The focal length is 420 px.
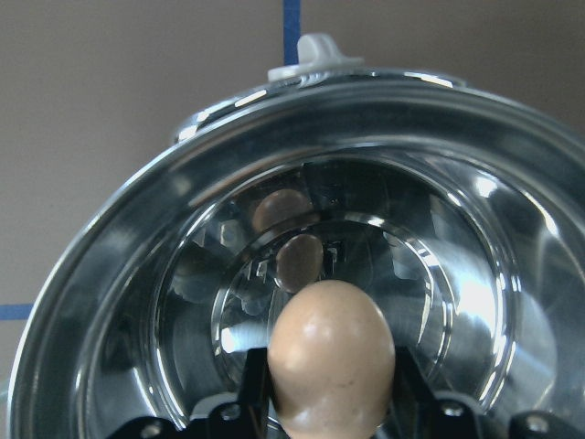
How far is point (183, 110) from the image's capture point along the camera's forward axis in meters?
0.248

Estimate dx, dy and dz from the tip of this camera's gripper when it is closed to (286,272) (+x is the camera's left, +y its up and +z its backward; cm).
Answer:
(1.7, 3.0, -6.6)

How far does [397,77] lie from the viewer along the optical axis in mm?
127

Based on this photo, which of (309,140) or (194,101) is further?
(194,101)

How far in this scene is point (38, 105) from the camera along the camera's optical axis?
0.241 meters

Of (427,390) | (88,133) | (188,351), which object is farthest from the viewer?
(88,133)

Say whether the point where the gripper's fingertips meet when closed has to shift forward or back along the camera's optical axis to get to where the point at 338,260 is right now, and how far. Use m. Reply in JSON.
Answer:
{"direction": "forward", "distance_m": 0.070}

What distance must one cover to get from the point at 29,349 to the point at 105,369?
4.0 cm

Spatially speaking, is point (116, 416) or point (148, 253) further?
point (116, 416)

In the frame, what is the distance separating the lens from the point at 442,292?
236 mm

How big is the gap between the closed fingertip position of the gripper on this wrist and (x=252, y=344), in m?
0.080

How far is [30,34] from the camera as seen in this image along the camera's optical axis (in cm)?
23.4

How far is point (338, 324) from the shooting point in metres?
0.135

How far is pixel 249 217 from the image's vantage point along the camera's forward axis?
0.211 meters

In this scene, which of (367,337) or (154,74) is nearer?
(367,337)

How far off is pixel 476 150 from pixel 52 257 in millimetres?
243

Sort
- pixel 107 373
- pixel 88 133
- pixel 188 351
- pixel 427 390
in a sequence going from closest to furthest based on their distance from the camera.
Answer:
pixel 427 390, pixel 107 373, pixel 188 351, pixel 88 133

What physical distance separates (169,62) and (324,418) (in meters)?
0.205

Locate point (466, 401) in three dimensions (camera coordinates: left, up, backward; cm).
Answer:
(-4.7, -5.0, -11.6)

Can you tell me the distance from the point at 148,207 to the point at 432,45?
0.666 feet

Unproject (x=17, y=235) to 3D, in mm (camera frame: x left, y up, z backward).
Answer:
(167, -10, -253)

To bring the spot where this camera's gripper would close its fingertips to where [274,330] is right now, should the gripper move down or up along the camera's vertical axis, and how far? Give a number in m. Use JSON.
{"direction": "up", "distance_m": 0.019}

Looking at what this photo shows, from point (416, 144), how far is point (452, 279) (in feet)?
0.380

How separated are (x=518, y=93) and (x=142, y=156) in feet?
0.766

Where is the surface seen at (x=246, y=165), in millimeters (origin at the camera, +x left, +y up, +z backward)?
(16, 17, -135)

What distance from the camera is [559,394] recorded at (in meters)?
0.191

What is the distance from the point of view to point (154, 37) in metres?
0.239
